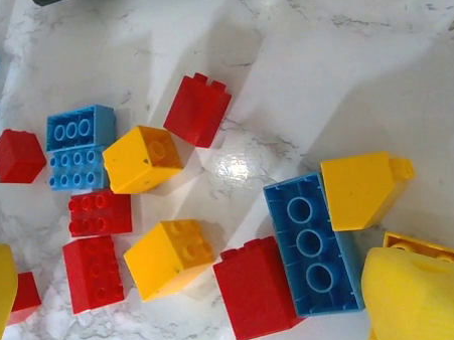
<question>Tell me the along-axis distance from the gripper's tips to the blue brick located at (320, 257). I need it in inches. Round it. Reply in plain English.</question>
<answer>Counting only the direction the gripper points, the blue brick located at (320, 257) is ahead of the jaw tips by 3 inches.</answer>
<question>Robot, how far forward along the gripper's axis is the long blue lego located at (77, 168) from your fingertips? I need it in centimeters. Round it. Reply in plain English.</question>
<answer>The fingertips would come level with the long blue lego located at (77, 168) after a forward move of 19 centimeters.</answer>
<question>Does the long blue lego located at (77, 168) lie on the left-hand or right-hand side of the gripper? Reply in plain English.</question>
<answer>In the photo, the long blue lego located at (77, 168) is found to the left of the gripper.</answer>
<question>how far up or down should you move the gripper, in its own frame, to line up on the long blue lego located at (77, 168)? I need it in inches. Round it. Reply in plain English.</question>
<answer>In gripper coordinates, the vertical correction needed to align with the long blue lego located at (77, 168) is 4 inches down.</answer>
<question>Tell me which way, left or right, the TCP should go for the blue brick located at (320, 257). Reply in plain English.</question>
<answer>Relative to my fingers, the blue brick located at (320, 257) is on my right.</answer>
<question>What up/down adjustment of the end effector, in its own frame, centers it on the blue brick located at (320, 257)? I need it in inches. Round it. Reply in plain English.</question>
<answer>The TCP, moving up or down in the gripper's frame to center on the blue brick located at (320, 257), needs to go 3 inches down.</answer>
